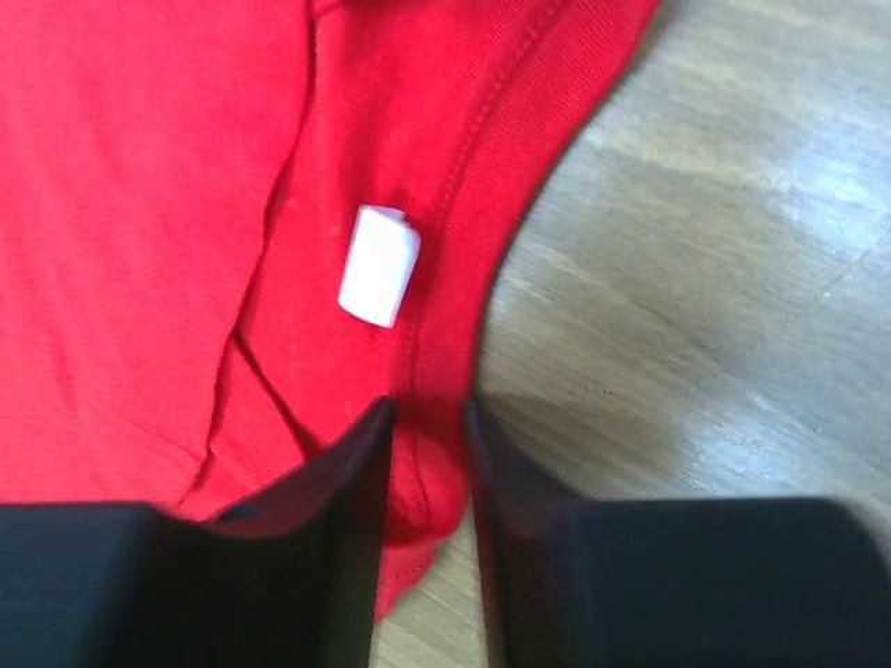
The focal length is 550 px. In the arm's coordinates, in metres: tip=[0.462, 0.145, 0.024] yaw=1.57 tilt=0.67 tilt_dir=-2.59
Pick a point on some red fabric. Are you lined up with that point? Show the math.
Red fabric: at (196, 146)
Going straight down, the gripper lands at: (427, 408)
Offset right in the picture ≈ -0.070 m
Offset up in the picture ≈ 0.069 m
Picture right, in the arm's axes = (cos(yaw), sin(yaw)) = (cos(1.57), sin(1.57)) = (0.001, 1.000)
Picture up, in the arm's axes = (-sin(yaw), cos(yaw)) = (-1.000, 0.001)
Move = offset right * picture right + offset up * picture up = -0.070 * (0.001, 1.000) + 0.069 * (-1.000, 0.001) = (-0.069, -0.070) m
Target = tip + move = (0.462, 0.145) + (-0.069, -0.070) = (0.393, 0.075) m
Length of the move = sqrt((-0.069)^2 + (-0.070)^2) = 0.098 m
Lined up (within 0.02 m)? 0.098 >= 0.02, so no
